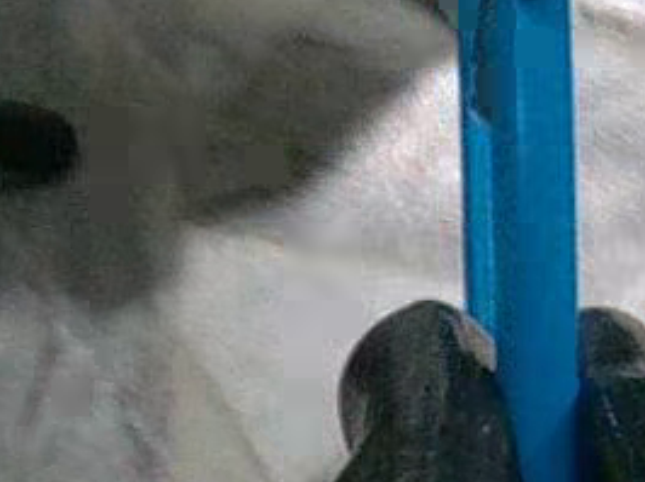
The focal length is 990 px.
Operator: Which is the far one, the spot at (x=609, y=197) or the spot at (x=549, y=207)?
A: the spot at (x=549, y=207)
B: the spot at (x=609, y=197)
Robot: B
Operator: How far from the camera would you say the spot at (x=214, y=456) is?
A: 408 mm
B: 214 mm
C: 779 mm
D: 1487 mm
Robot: C
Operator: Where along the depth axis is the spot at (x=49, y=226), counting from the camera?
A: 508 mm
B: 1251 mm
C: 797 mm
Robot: C
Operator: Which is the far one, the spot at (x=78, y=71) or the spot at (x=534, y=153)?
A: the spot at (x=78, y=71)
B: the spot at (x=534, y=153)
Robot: A
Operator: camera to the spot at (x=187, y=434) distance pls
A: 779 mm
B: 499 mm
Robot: A
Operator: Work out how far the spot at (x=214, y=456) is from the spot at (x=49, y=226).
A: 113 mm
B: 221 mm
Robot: B
